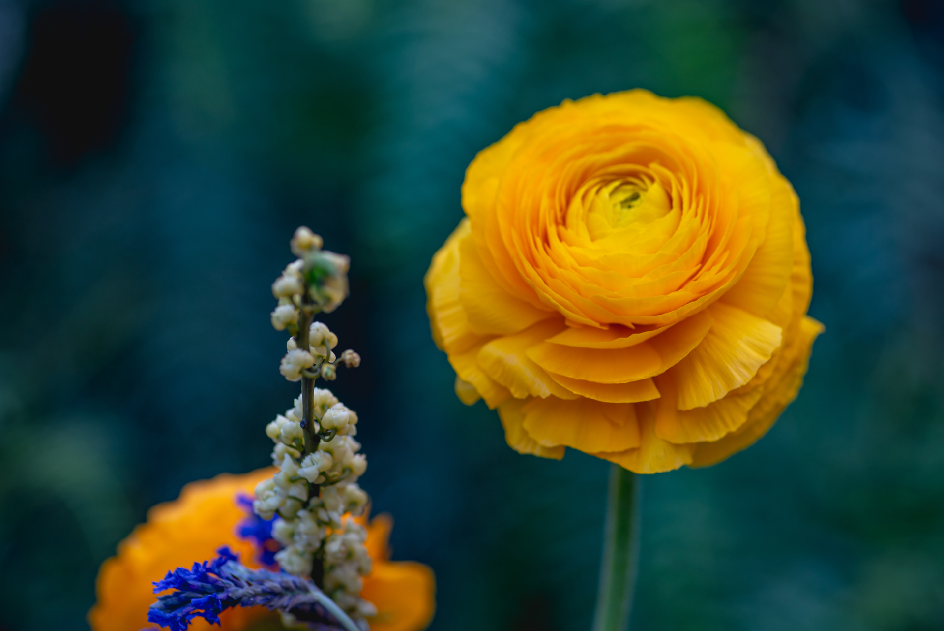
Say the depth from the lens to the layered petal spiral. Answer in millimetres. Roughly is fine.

174 mm.

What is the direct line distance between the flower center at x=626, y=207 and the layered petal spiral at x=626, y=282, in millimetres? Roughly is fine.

My estimate is 31 mm.

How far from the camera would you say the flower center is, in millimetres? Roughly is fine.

200 mm, roughly.

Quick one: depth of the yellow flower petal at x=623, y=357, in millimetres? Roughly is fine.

Its depth is about 178 mm.

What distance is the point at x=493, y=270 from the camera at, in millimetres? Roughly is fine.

I'd estimate 184 mm.

